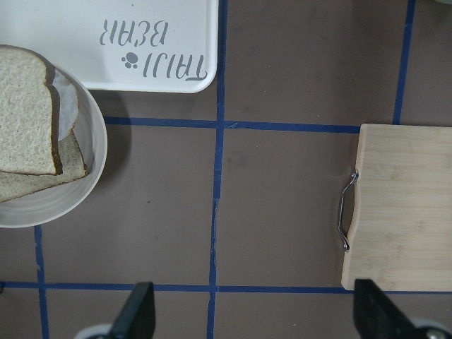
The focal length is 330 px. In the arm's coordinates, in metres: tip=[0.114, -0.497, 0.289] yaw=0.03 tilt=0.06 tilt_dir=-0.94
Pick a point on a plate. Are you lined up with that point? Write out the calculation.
Plate: at (39, 207)
Going straight down, the gripper lands at: (229, 182)
Offset right in the image ~ -0.250 m
Offset up in the image ~ -0.025 m
Image right, in the arm's axes = (cos(yaw), sin(yaw)) = (cos(0.03), sin(0.03)) = (1.000, 0.030)
Image up, in the arm's axes = (-sin(yaw), cos(yaw)) = (-0.030, 1.000)
Move = offset right * image right + offset up * image up = -0.250 * (1.000, 0.030) + (-0.025) * (-0.030, 1.000) = (-0.249, -0.033) m
New position = tip + move = (0.114, -0.497) + (-0.249, -0.033) = (-0.135, -0.530) m
Length of the move = sqrt((-0.249)**2 + (-0.033)**2) = 0.251 m
Lined up (within 0.02 m)? 0.251 >= 0.02, so no
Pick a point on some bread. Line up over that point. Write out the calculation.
Bread: at (29, 95)
Going straight down, the gripper lands at: (229, 182)
Offset right in the image ~ -0.198 m
Offset up in the image ~ 0.111 m
Image right, in the arm's axes = (cos(yaw), sin(yaw)) = (cos(0.03), sin(0.03)) = (1.000, 0.030)
Image up, in the arm's axes = (-sin(yaw), cos(yaw)) = (-0.030, 1.000)
Move = offset right * image right + offset up * image up = -0.198 * (1.000, 0.030) + 0.111 * (-0.030, 1.000) = (-0.201, 0.105) m
New position = tip + move = (0.114, -0.497) + (-0.201, 0.105) = (-0.087, -0.392) m
Length of the move = sqrt((-0.201)**2 + 0.105**2) = 0.227 m
Already lined up (within 0.02 m)? 0.227 >= 0.02, so no
